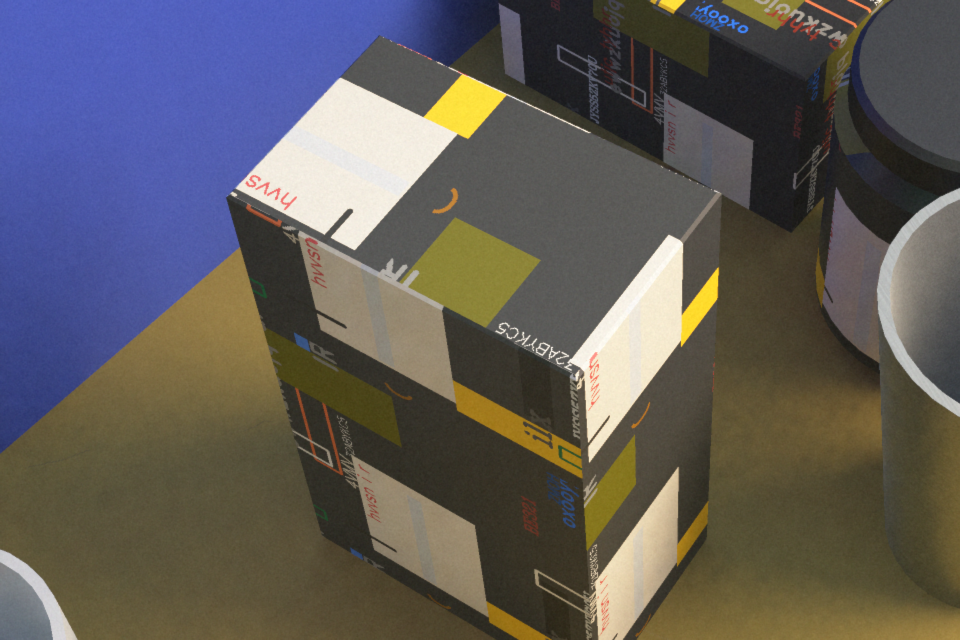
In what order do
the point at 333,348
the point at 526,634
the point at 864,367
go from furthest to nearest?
the point at 864,367
the point at 526,634
the point at 333,348

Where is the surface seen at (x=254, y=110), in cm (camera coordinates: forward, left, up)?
(59.5, 6.9, 6.4)

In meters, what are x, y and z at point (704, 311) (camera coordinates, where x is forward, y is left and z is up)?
(0.454, -0.053, 0.002)

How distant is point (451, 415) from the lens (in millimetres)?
449

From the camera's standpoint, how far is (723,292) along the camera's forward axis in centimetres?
60.3

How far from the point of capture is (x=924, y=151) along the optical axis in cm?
49.8

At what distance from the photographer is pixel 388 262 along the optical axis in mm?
421

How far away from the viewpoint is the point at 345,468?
0.513 metres

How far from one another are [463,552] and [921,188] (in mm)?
153

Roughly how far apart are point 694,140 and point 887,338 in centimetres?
16.9

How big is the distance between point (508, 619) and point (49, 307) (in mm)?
166

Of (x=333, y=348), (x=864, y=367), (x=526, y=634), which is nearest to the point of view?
(x=333, y=348)

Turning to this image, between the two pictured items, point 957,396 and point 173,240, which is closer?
point 957,396

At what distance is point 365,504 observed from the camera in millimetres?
523

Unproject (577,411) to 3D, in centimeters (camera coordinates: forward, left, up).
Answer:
(41.0, -2.1, -1.9)

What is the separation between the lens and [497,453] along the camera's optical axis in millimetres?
449

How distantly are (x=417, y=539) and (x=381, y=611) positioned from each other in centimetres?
3.8

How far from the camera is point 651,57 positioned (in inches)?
23.58

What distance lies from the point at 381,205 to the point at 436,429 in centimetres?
6.0

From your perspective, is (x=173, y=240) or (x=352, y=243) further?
(x=173, y=240)

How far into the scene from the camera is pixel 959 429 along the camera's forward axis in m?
0.450

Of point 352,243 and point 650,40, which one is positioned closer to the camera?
point 352,243

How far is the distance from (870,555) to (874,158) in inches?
4.47
